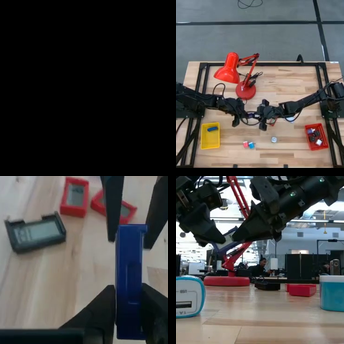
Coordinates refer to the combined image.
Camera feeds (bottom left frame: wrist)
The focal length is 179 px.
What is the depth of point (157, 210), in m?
0.110
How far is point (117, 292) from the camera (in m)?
0.095
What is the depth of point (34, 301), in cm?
18.0
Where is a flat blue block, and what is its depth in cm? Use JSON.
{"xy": [130, 276], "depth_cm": 9.5}
